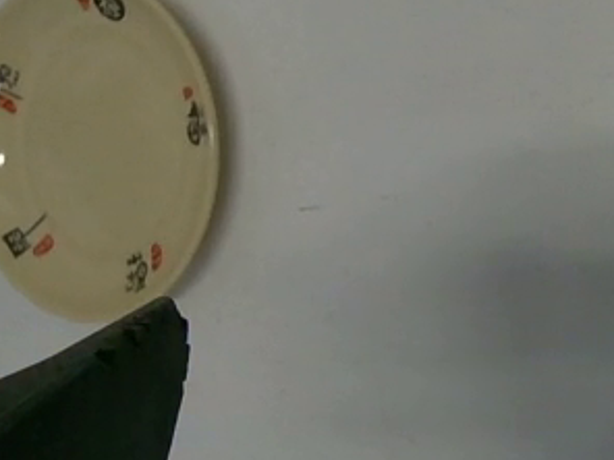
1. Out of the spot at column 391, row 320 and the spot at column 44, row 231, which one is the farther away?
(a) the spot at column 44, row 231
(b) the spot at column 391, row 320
(a) the spot at column 44, row 231
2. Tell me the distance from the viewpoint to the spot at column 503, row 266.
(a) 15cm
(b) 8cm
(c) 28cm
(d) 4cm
(c) 28cm
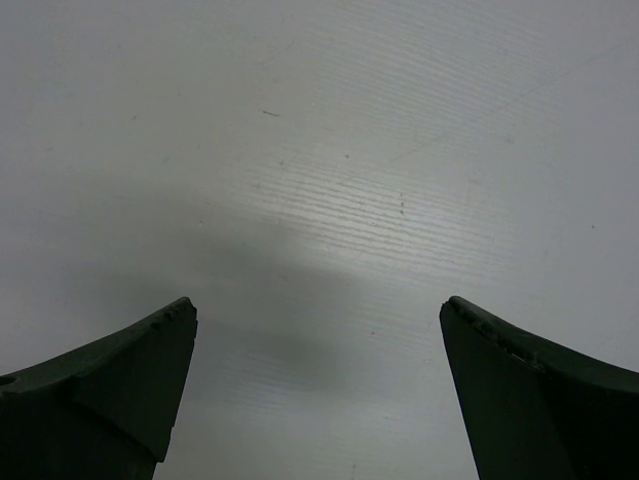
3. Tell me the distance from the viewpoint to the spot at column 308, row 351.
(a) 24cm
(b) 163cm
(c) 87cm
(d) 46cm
(a) 24cm
